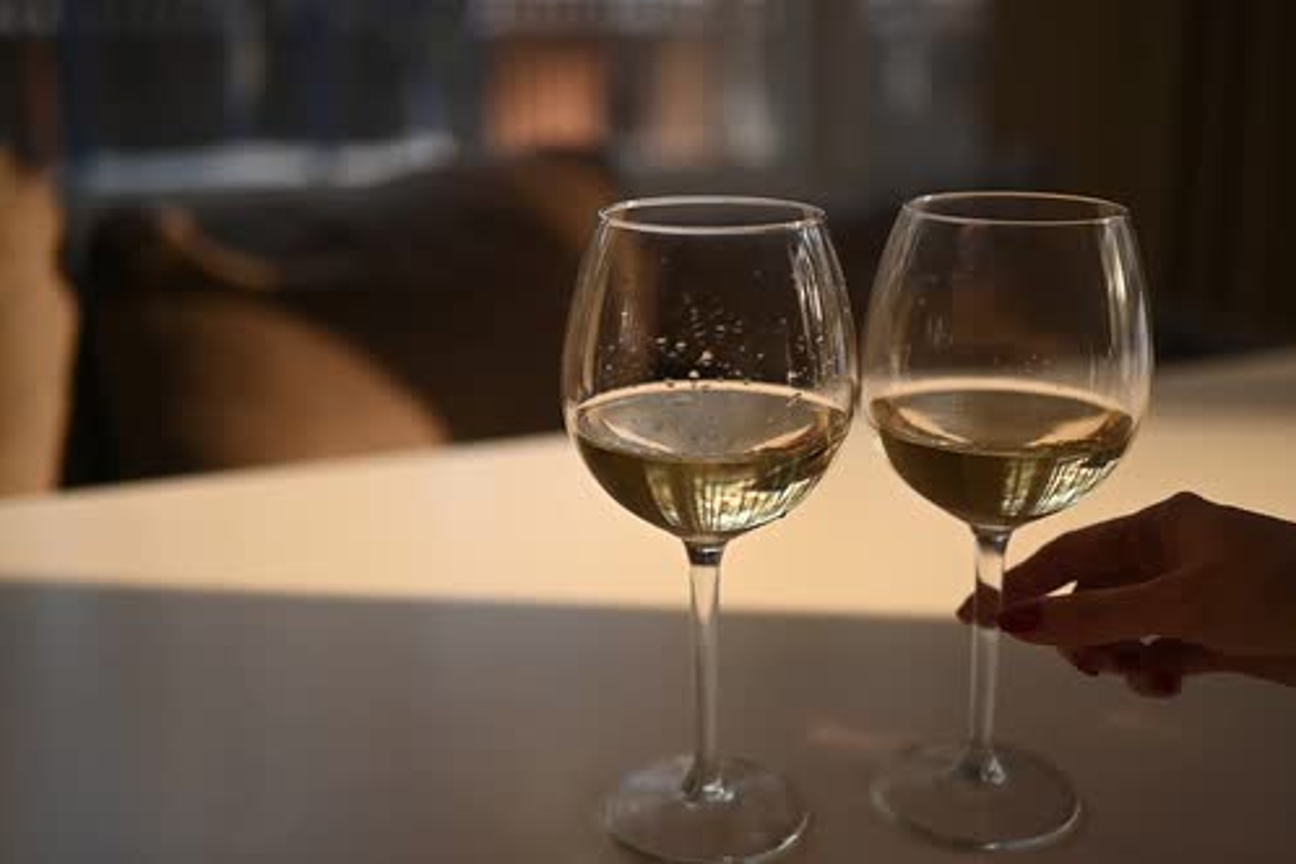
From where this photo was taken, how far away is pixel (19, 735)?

0.811 metres.

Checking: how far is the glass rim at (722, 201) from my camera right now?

0.763 metres.

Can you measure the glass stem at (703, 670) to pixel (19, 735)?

0.247 metres.

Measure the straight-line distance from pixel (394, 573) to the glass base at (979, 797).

0.294 metres.

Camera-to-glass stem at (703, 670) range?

0.756 metres.

